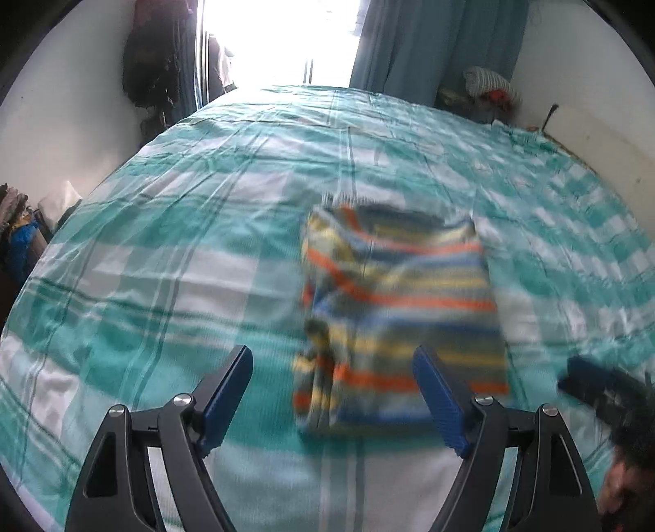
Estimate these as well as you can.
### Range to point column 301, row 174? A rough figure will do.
0.36 m.

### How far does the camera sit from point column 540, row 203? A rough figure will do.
0.53 m.

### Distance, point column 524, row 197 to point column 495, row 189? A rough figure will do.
0.13 m.

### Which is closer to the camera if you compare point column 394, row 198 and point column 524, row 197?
Point column 394, row 198.

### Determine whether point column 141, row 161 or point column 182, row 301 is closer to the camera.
Point column 182, row 301.

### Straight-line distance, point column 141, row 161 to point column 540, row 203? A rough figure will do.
1.04 m.

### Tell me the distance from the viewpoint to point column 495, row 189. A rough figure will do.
0.51 m.

